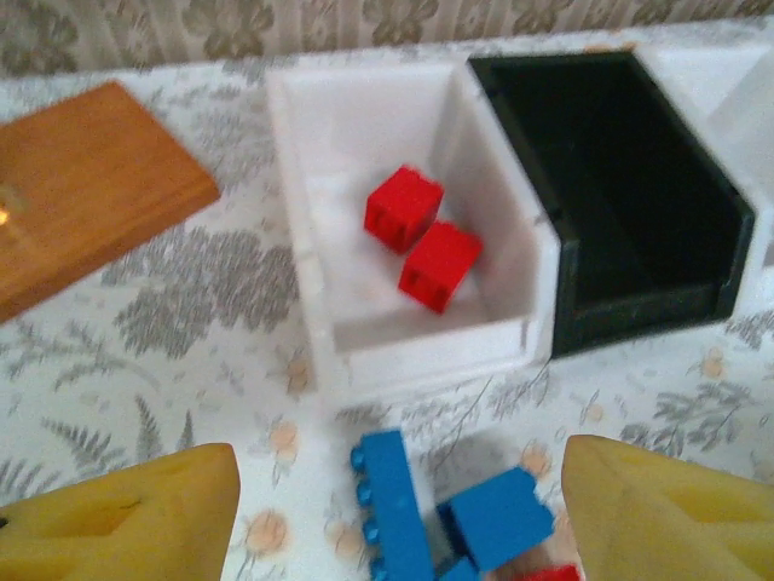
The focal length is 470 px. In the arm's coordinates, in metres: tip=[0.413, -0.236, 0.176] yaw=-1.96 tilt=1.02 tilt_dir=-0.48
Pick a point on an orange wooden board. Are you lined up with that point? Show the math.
Orange wooden board: at (103, 180)
Where the gripper would land if lowered vertically: (355, 536)
Offset right in the picture ~ -0.160 m
Offset up in the picture ~ 0.188 m
Picture right, in the arm's axes = (cos(yaw), sin(yaw)) = (cos(-1.96), sin(-1.96)) = (-0.379, -0.925)
Picture up, in the arm's axes = (-sin(yaw), cos(yaw)) = (0.925, -0.379)
Move = offset right * picture right + offset up * picture up = -0.160 * (-0.379, -0.925) + 0.188 * (0.925, -0.379) = (0.235, 0.077) m
Target = tip + move = (0.413, -0.236) + (0.235, 0.077) = (0.648, -0.159) m
Length of the move = sqrt(0.235**2 + 0.077**2) = 0.247 m
Lined up (within 0.02 m)? 0.247 >= 0.02, so no
